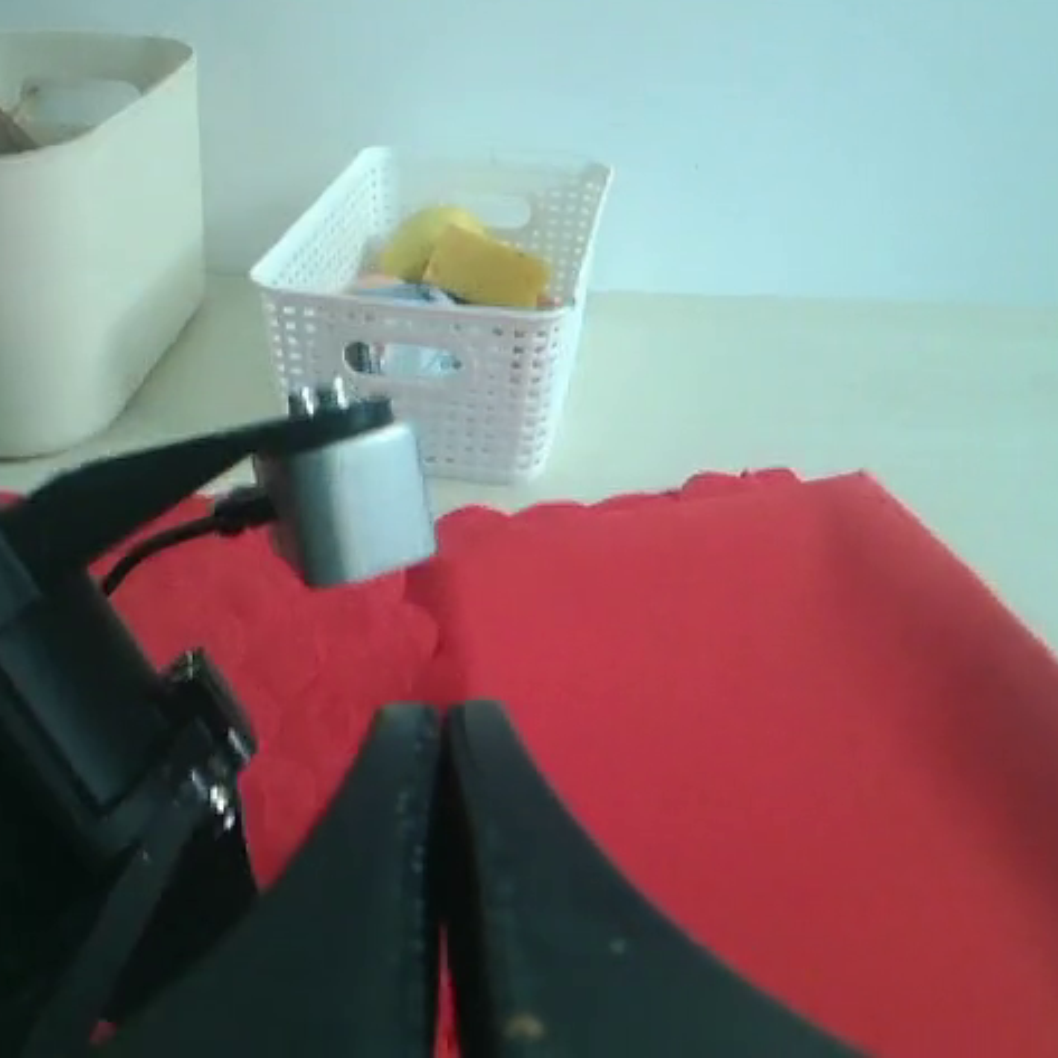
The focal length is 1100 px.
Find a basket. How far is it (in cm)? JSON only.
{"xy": [477, 376], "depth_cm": 48.4}
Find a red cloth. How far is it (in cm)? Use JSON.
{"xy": [779, 701], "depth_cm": 38.7}
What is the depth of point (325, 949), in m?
0.07
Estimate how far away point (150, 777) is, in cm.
18.3
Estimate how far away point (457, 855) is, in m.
0.10
